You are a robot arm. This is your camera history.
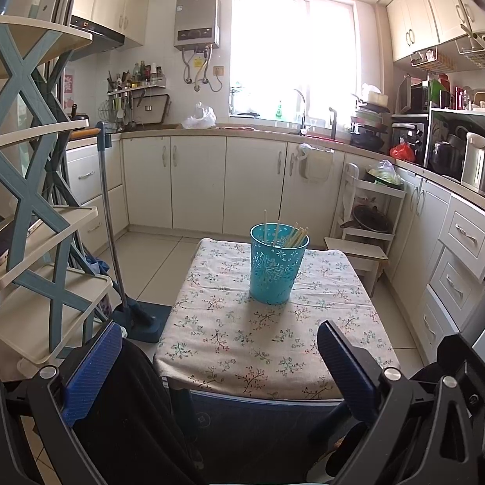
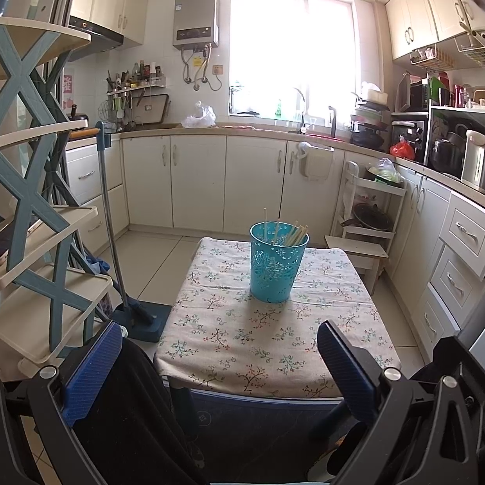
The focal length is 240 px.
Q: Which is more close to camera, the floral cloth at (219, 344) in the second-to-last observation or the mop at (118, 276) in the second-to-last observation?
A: The floral cloth is closer.
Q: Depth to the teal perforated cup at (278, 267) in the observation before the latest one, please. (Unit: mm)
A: 491 mm, roughly.
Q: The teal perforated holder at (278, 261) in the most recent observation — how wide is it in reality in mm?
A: I'd say 110 mm.
